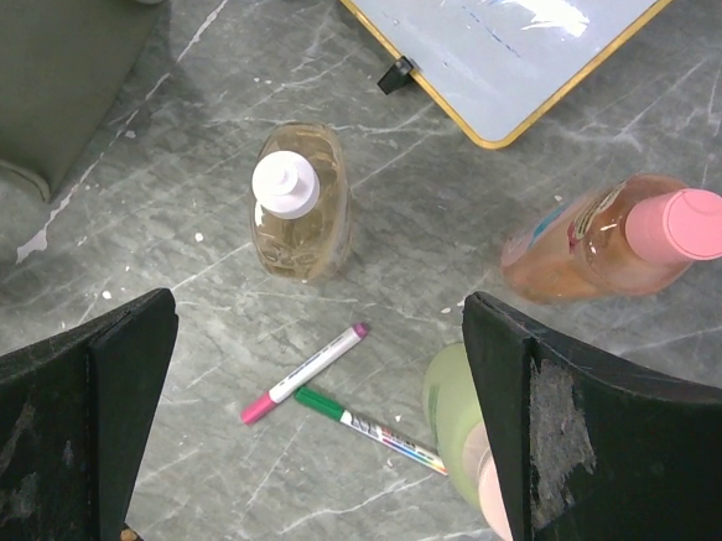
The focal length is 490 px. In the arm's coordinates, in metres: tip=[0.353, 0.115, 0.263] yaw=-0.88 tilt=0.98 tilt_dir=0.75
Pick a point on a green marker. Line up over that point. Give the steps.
Green marker: at (307, 398)
Spot straight below the gripper: (359, 289)
Gap right in the picture ≈ -0.041 m
Gap up in the picture ≈ -0.087 m
Picture right, in the arm's axes = (cos(yaw), sin(yaw)) = (cos(-0.88), sin(-0.88)) = (0.637, -0.771)
Picture up, in the arm's axes = (-sin(yaw), cos(yaw)) = (0.771, 0.637)
Move = gap right * picture right + gap up * picture up = -0.041 * (0.637, -0.771) + (-0.087) * (0.771, 0.637) = (-0.093, -0.024) m
Goal = tip + move = (0.353, 0.115) + (-0.093, -0.024) = (0.260, 0.091) m
Distance to move = sqrt((-0.093)^2 + (-0.024)^2) = 0.096 m
Lined up already (within 0.02 m)? 0.096 >= 0.02, so no
